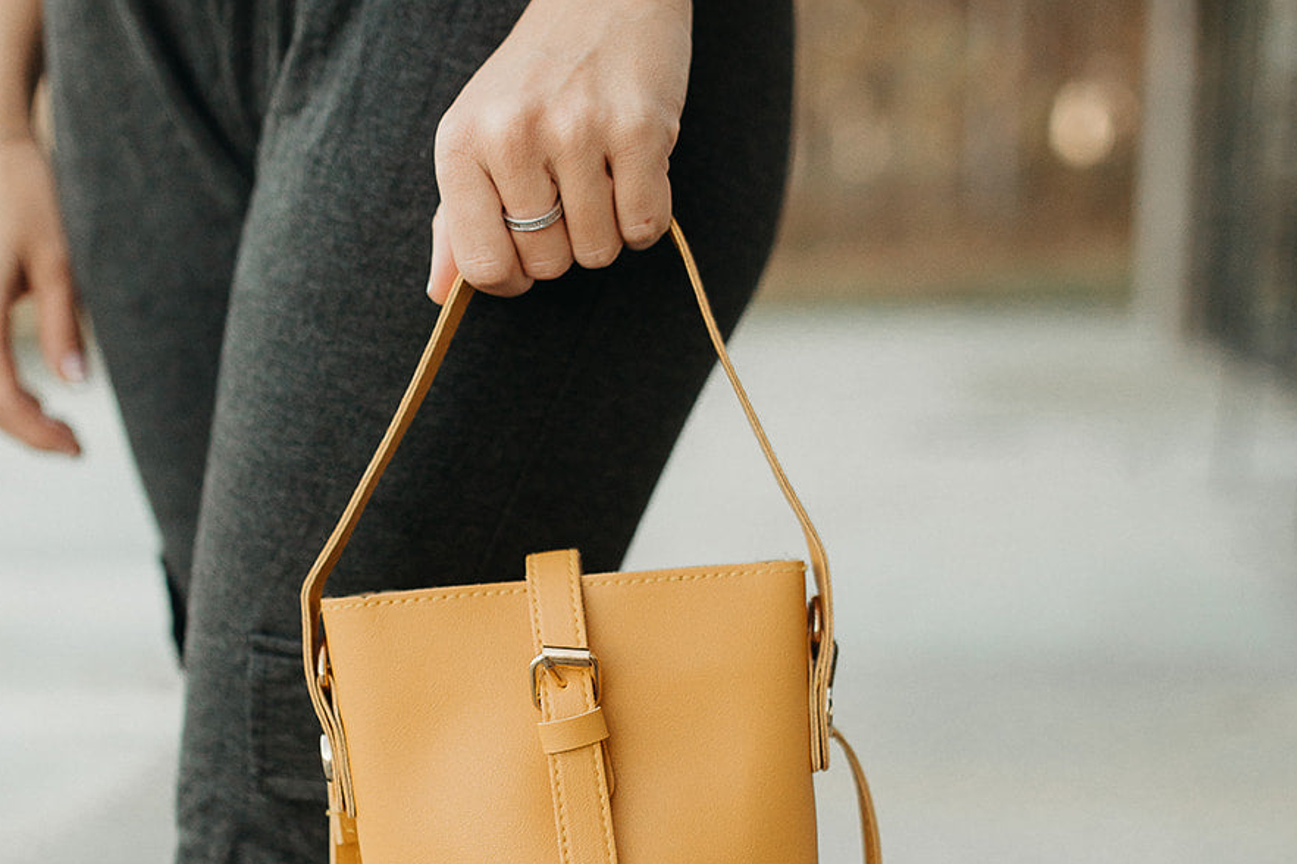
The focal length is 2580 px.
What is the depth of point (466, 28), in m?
0.869
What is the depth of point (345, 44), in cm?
88.4
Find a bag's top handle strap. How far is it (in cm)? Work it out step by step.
Pixel: (406, 422)
Edge pixels: (335, 526), (811, 516)
Apparent size = √((811 - 335)² + (526 - 516)²) = 476 px
Real size ≈ 15.0 cm
Distance from the camera = focal length · real size / apparent size = 2580 · 15.0 / 476 = 81.3 cm
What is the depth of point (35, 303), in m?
1.080
